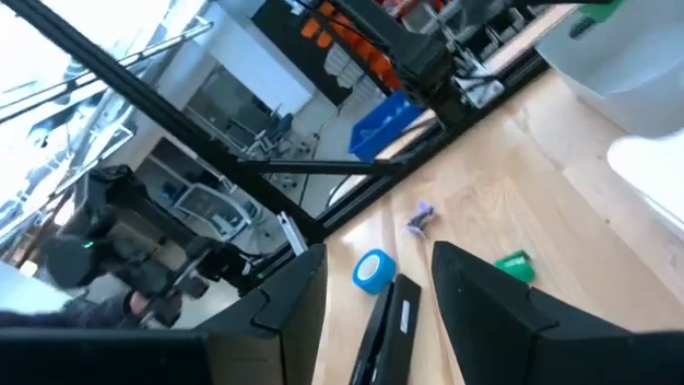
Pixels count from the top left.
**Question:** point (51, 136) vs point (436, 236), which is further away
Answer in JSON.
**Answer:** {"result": "point (51, 136)"}

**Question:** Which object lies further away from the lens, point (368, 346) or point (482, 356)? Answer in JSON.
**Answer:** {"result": "point (368, 346)"}

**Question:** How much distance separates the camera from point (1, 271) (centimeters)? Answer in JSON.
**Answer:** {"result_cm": 369.0}

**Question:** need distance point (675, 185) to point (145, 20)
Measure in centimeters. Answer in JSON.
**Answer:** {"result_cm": 490.4}

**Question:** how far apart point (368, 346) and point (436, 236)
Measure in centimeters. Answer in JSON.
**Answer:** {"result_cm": 17.4}

